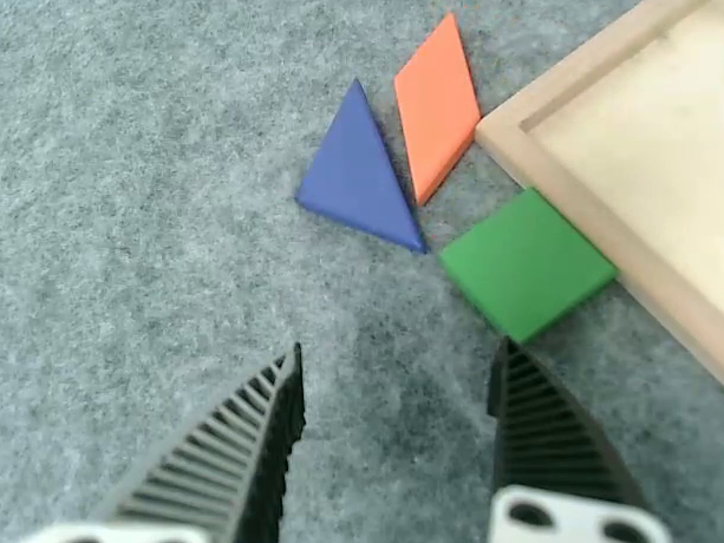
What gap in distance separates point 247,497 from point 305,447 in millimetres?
75

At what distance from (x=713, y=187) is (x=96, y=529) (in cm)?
17.4

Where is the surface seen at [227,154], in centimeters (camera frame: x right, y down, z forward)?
(-5.0, -4.3, 19.8)

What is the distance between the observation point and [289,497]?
151 millimetres

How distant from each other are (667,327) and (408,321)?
71 mm

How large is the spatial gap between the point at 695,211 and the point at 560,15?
86mm

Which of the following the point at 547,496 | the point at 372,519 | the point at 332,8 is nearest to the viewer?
the point at 547,496

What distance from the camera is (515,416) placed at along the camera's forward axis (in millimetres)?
98

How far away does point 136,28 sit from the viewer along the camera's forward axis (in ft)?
0.74

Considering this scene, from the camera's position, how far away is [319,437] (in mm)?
156

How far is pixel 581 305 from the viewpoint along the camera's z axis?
0.15 m

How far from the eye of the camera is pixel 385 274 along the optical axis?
6.71 inches

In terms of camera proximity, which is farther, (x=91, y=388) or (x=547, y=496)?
(x=91, y=388)

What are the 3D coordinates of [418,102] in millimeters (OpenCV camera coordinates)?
(19, -56, 178)

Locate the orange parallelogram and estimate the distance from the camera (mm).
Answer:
(437,105), 176 mm

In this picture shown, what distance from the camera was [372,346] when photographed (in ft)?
0.54

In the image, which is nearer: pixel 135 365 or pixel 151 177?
pixel 135 365

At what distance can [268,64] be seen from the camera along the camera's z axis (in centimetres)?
20.8
